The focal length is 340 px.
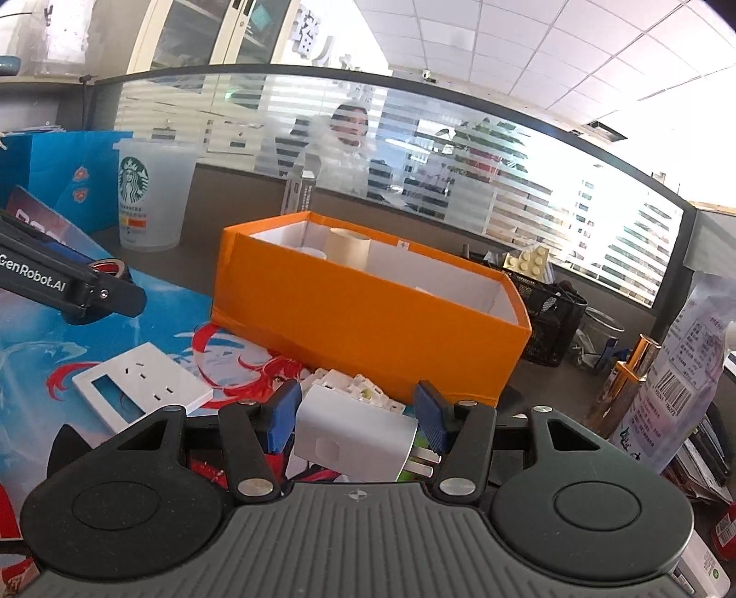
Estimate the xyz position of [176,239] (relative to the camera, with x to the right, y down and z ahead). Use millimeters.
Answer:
(-296, -110, 511)

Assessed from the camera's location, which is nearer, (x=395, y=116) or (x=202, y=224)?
(x=395, y=116)

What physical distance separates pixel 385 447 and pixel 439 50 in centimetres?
433.2

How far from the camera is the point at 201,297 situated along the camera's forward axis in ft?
1.239

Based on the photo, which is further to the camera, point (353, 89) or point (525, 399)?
point (353, 89)

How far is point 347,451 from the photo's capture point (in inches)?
4.82

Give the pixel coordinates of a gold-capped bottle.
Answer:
(621, 387)

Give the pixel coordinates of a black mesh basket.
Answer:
(547, 322)

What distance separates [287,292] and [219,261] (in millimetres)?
78

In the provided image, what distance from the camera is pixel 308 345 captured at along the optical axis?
297 mm

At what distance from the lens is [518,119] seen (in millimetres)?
439

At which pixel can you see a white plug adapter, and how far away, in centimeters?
(354, 435), 12.0 centimeters

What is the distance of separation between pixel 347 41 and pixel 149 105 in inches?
113.80

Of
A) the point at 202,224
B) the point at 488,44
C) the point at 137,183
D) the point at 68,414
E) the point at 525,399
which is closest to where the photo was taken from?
the point at 68,414

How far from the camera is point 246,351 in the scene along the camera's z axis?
30.8 centimetres

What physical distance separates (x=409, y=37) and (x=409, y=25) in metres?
0.309

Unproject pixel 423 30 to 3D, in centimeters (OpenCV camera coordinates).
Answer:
(71.7, -286.6, 268.5)

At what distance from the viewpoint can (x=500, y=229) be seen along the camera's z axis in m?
0.506

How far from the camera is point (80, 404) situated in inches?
7.20

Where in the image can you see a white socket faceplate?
(138, 384)

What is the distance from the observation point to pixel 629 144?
324.1 cm
